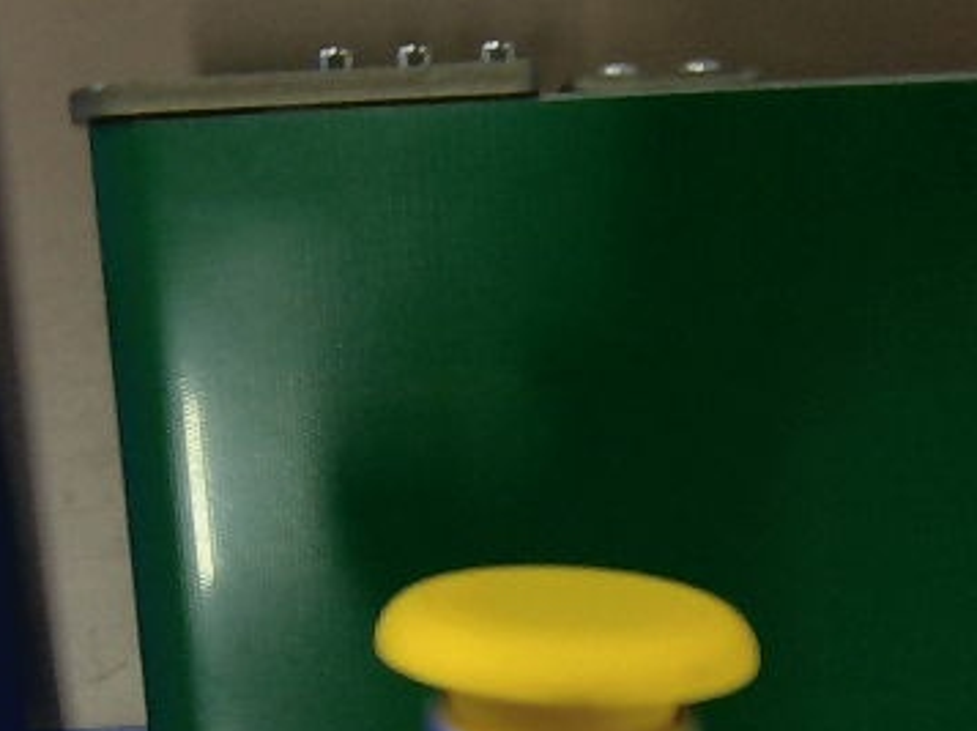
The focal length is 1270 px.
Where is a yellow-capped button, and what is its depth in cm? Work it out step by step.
Location: (565, 658)
Opposite edges: (381, 658), (759, 658)
Apparent size = 759 - 381 = 378 px
Physical size ≈ 4.6 cm
Depth = focal length × physical size / apparent size = 1270 × 4.6 / 378 = 15.5 cm
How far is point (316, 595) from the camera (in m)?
0.237
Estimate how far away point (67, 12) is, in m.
0.278
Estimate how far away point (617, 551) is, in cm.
23.6
